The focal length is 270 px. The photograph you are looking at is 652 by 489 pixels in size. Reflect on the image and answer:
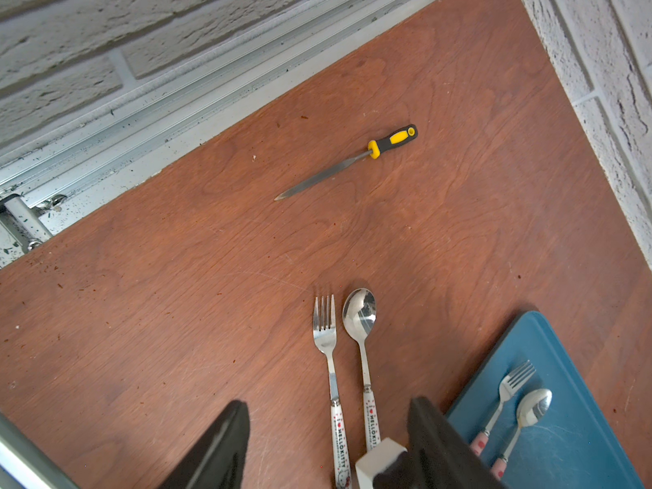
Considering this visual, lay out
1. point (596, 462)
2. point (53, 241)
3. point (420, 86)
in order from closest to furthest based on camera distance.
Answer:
point (53, 241)
point (420, 86)
point (596, 462)

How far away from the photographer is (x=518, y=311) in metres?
0.359

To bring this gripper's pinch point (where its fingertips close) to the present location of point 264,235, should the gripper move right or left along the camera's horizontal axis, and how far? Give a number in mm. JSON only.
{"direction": "left", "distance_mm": 60}

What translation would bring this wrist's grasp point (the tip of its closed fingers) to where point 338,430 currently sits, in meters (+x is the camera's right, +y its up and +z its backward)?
(0.011, -0.117, -0.169)

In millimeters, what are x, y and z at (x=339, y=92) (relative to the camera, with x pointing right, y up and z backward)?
(15, 154, -300)

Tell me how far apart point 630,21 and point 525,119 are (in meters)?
0.162

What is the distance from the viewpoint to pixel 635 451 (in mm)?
421

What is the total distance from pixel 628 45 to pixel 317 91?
1.468 feet

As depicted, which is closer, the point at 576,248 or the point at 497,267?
the point at 497,267

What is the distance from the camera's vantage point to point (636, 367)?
0.438 meters

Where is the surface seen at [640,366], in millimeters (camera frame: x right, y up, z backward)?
(526, -191, -441)

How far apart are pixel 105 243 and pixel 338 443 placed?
0.864 ft

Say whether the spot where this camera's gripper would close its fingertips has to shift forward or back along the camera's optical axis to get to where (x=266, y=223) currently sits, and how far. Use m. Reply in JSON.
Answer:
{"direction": "forward", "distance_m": 0.167}

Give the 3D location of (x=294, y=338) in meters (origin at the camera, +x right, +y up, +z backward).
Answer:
(-0.030, -0.083, -0.260)

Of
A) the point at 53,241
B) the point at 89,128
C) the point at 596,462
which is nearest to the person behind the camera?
the point at 53,241

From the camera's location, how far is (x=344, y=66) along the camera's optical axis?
306mm

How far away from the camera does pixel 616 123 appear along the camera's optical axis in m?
0.423

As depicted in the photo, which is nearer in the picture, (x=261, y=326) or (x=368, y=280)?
(x=261, y=326)

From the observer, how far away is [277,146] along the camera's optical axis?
27.1 cm

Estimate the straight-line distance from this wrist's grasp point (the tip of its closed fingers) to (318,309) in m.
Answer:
0.175

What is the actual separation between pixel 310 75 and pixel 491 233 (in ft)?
0.943

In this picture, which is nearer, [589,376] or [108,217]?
[108,217]

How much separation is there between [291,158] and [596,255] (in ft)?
1.629

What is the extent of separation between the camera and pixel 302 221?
27.2cm

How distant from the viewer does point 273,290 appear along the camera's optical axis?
25.7 cm

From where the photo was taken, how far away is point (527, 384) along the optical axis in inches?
13.65

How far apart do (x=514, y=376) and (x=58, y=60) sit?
1.735 ft
